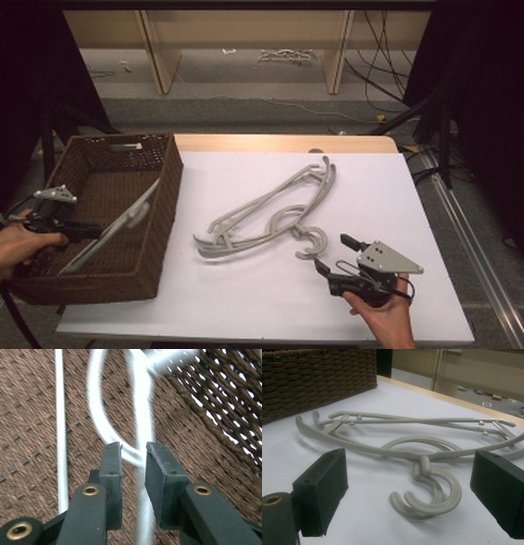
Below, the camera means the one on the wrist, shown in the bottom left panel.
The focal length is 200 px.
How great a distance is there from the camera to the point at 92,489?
0.229 feet

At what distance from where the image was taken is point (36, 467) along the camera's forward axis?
0.175m

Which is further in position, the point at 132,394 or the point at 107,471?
the point at 132,394

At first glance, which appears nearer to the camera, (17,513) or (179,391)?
(17,513)

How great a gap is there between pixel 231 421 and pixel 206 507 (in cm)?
16.1

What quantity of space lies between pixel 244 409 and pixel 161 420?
2.90 inches

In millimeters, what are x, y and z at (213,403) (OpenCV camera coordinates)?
(81, -44, 203)

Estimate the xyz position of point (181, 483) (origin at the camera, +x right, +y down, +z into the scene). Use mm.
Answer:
(18, 13, 75)

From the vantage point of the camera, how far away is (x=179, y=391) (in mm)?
222

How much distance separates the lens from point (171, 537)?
0.591 feet

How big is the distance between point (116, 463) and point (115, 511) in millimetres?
20

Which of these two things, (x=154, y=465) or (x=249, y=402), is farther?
(x=249, y=402)

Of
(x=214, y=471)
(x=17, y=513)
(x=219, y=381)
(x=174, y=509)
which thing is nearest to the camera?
(x=174, y=509)

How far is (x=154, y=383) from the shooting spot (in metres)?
0.222

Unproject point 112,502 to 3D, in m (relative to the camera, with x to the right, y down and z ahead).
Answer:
(-0.007, 0.021, 0.075)

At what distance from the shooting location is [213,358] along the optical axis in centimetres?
17.4

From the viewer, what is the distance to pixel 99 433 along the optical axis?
19.5 cm

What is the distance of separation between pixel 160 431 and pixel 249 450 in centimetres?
8.7

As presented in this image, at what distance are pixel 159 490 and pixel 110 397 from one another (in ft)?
0.490

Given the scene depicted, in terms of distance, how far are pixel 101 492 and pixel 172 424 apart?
15.9cm

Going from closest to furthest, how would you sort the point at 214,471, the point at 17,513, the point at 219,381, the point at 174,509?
the point at 174,509
the point at 17,513
the point at 219,381
the point at 214,471

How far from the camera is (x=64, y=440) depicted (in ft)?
0.608

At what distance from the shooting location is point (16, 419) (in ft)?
0.602
